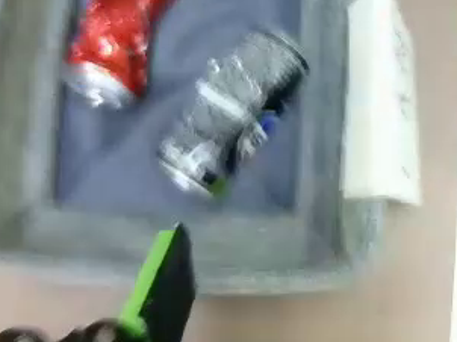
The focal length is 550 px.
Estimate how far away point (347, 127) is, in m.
0.330
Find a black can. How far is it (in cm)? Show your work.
Pixel: (245, 90)
Edge pixels: (185, 190), (277, 35)
Size in pixels = √((277 − 185)² + (190 − 35)²) = 180 px
True size ≈ 11.1 cm
Depth = focal length × true size / size in pixels = 550 × 11.1 / 180 = 33.9 cm
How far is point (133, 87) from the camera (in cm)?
32.9
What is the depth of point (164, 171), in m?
0.351
